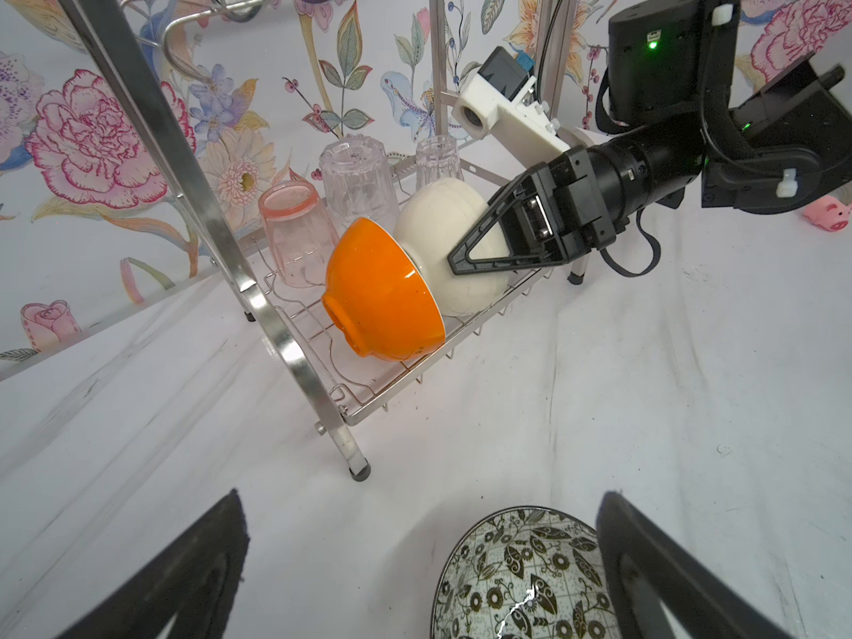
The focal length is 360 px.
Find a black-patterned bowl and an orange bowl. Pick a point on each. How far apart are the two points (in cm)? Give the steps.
Black-patterned bowl: pixel (521, 584), depth ≈ 23.1 cm
Orange bowl: pixel (379, 302), depth ≈ 23.8 cm
Offset in the image plane ≈ 19.3 cm
Depth offset = 23.8 − 23.1 = 0.7 cm
Total distance = √(offset in the image plane² + depth offset²) = √(19.3² + 0.7²) = 19.3 cm
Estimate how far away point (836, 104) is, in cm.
20.0
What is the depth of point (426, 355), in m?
0.268
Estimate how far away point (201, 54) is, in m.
0.418
